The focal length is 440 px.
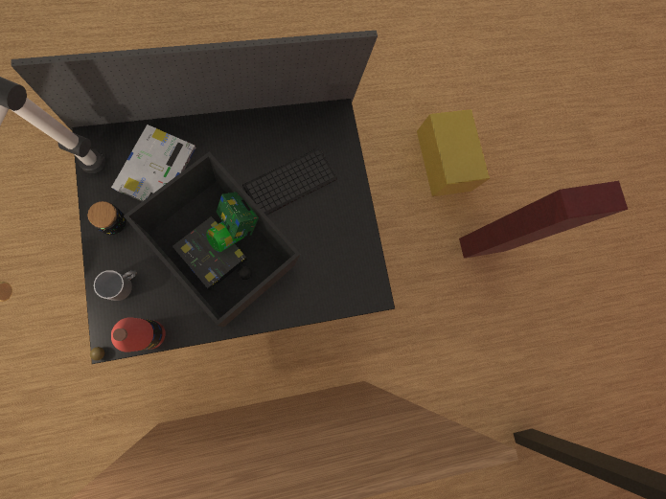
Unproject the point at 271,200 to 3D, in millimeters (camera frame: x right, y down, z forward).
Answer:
(-207, -165, 1483)

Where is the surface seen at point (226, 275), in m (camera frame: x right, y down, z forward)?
(-0.339, 0.082, 1.400)

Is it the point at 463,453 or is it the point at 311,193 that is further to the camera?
the point at 311,193

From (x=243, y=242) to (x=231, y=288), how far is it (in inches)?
6.15

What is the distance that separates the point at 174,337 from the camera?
1.370 m

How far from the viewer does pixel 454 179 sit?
2.260 metres

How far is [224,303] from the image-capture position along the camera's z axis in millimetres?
1410

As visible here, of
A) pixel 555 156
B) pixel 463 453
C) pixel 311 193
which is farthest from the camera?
pixel 555 156

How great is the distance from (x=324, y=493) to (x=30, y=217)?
202.0 cm

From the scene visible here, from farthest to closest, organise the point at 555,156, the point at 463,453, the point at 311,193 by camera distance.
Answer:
1. the point at 555,156
2. the point at 311,193
3. the point at 463,453

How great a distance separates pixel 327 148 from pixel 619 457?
219.3 cm

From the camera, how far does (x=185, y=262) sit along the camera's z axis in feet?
4.639

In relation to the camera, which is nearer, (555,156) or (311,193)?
(311,193)

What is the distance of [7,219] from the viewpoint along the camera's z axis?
6.833ft

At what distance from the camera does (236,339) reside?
2.148 m

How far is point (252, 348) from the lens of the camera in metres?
2.153

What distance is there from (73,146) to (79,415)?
52.70 inches

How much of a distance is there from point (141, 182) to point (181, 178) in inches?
9.77

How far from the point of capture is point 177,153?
145.4 centimetres

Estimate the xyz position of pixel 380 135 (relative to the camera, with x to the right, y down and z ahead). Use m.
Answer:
(0.266, -0.637, 2.475)

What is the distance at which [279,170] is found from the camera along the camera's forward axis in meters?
1.508

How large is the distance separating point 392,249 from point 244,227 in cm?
121.8
